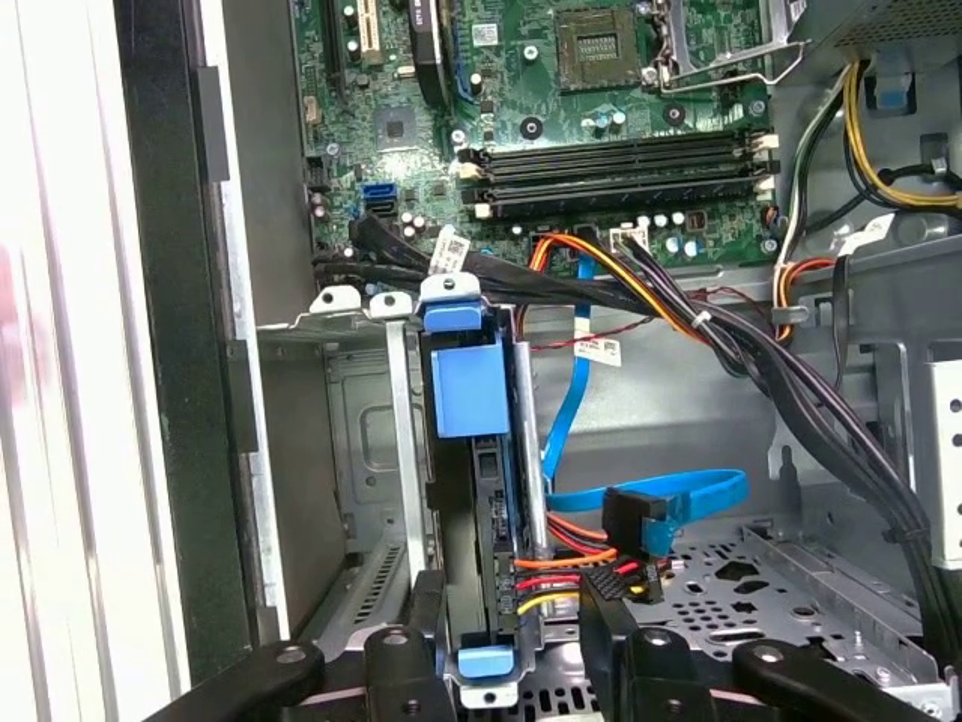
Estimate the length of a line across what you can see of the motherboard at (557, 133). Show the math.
True span ≈ 23.7 cm
Endpoints: (304, 133), (767, 133)
Apparent span = 767 - 304 = 463 px
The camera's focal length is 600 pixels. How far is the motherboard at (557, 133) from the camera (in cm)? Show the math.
Depth = focal length · true span / apparent span = 600 · 23.7 / 463 = 30.7 cm
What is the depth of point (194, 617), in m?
0.16
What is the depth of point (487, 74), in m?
0.31
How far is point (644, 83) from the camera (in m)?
0.31
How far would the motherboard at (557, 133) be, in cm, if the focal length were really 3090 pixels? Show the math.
Depth = focal length · true span / apparent span = 3090 · 23.7 / 463 = 158.2 cm
